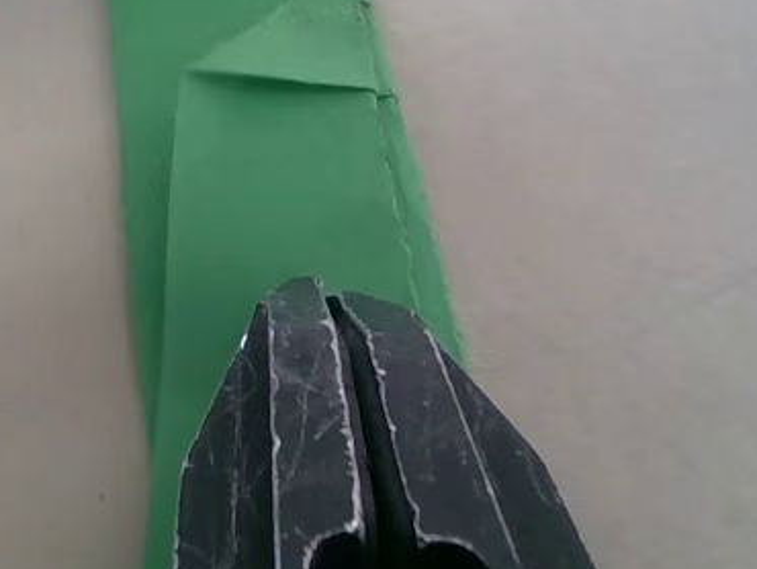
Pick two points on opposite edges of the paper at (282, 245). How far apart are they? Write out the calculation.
Physical size ≈ 4.6 cm
Edges: (129, 256), (431, 235)
Apparent size = √((431 - 129)² + (256 - 235)²) = 303 px
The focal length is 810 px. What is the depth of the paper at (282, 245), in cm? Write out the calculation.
Distance = focal length × physical size / apparent size = 810 × 4.6 / 303 = 12.3 cm
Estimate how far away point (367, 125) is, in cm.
13.1
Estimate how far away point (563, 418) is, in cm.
10.3
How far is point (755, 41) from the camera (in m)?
0.132
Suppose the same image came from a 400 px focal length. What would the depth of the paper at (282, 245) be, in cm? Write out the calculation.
Distance = focal length × physical size / apparent size = 400 × 4.6 / 303 = 6.1 cm
